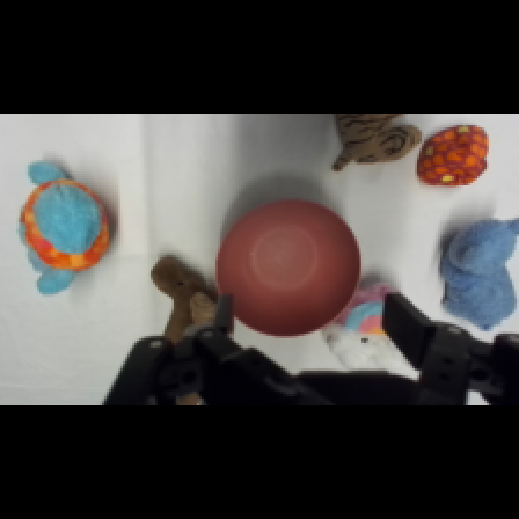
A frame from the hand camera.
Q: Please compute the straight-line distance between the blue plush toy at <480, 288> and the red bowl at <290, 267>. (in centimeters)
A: 24.7
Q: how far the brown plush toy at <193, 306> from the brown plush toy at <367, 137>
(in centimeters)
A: 28.3
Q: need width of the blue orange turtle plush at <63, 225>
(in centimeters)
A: 9.9
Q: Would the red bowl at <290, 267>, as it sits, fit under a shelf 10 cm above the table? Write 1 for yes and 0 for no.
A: 1
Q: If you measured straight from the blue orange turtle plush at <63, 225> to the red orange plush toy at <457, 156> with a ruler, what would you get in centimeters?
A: 45.0
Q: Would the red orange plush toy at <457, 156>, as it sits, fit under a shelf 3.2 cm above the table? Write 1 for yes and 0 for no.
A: 0
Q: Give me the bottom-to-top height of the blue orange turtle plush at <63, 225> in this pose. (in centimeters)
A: 6.2
